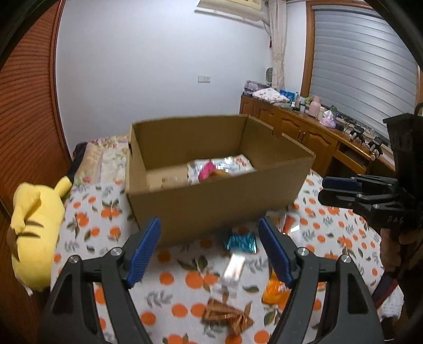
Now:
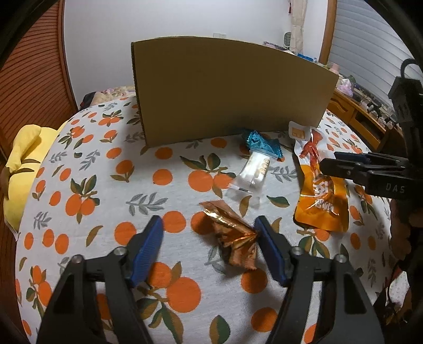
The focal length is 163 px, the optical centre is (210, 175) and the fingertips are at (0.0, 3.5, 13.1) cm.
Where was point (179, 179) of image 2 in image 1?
[179, 279]
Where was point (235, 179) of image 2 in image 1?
[219, 278]
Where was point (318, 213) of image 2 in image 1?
[281, 294]
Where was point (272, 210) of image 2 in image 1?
[246, 296]
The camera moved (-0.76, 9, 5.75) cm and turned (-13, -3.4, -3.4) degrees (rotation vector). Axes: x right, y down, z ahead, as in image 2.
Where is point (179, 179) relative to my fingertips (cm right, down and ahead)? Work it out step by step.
In image 1: (179, 279)
Lens distortion: too large to triangulate
Estimated depth ≈ 15.6 cm
Right of the camera = (x - centre x) × depth / focal length = (179 - 210) × 15.6 / 163 = -3.0 cm
Down from the camera = (y - centre y) × depth / focal length = (179 - 175) × 15.6 / 163 = 0.4 cm
From the fingertips = (right, down, depth) - fingertips = (-3.0, 0.4, 15.6) - (0.0, 3.5, 13.1) = (-3.0, -3.1, 2.5) cm
If I closed now, would that point be between the fingertips? no
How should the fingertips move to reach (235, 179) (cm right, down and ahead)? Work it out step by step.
In image 1: (219, 278)
Lens distortion: too large to triangulate
Estimated depth ≈ 15.1 cm
Right of the camera = (x - centre x) × depth / focal length = (235 - 210) × 15.1 / 163 = 2.3 cm
Down from the camera = (y - centre y) × depth / focal length = (179 - 175) × 15.1 / 163 = 0.4 cm
From the fingertips = (right, down, depth) - fingertips = (2.3, 0.4, 15.1) - (0.0, 3.5, 13.1) = (2.3, -3.1, 2.0) cm
If I closed now, would that point be between the fingertips? no
